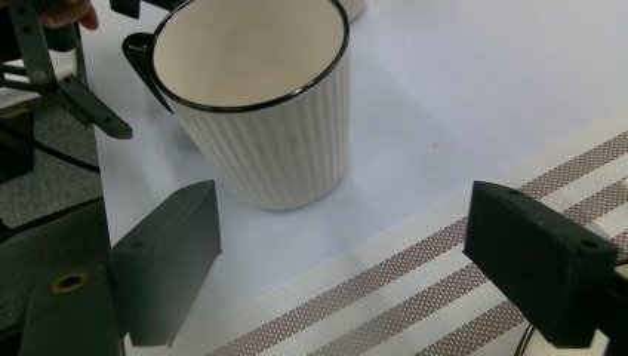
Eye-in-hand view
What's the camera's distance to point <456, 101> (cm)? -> Estimated at 22.9 cm.
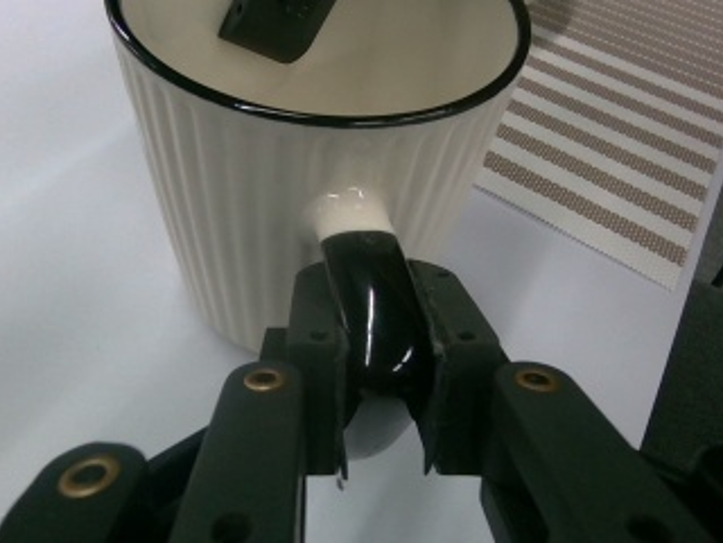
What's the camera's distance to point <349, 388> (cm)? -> Estimated at 7.5 cm.
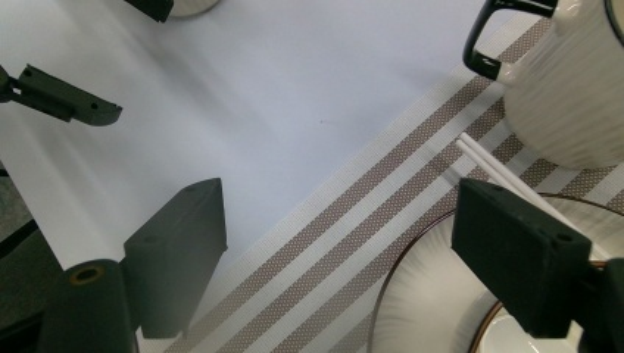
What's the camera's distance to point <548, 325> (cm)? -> Estimated at 6.5 cm.
